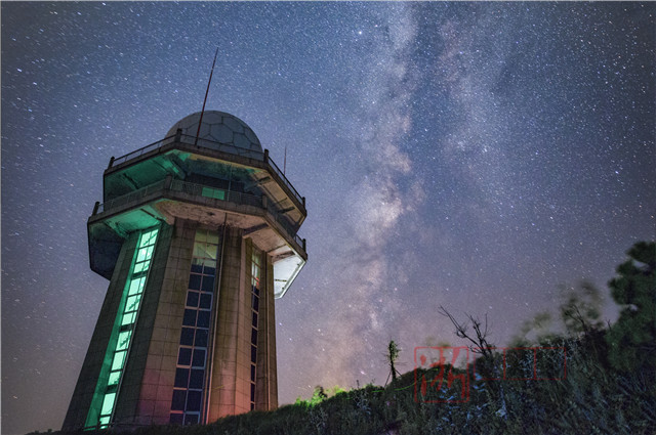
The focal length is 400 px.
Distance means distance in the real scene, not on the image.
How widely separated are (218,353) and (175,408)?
11.3ft

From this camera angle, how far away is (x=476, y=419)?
29.3ft

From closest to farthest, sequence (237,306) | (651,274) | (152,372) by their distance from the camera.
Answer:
(651,274) → (152,372) → (237,306)

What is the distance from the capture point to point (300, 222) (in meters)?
33.5

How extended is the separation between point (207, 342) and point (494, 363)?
17.5 metres

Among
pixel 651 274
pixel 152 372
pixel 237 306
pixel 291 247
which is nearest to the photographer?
pixel 651 274

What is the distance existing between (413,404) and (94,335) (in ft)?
70.5

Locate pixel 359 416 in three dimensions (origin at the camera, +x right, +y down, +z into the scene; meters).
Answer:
(0.85, 5.40, 10.98)

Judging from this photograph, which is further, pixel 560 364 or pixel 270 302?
pixel 270 302

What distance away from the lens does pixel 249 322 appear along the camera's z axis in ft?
85.7

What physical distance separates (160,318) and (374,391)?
1450 cm

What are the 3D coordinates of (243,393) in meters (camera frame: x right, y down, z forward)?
(-4.80, 10.01, 22.97)

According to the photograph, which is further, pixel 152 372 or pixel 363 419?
pixel 152 372

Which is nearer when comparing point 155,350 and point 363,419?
point 363,419

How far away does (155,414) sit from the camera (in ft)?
66.1

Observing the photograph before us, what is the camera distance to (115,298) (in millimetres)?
25469

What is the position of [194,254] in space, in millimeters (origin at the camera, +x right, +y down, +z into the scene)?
(-8667, 2391, 26203)

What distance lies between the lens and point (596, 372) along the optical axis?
31.3 feet

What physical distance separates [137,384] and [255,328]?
27.1 feet

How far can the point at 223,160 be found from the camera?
27.1 m

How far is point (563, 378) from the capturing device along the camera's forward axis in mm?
9875

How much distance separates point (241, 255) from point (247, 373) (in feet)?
24.4

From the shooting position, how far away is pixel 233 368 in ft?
75.8
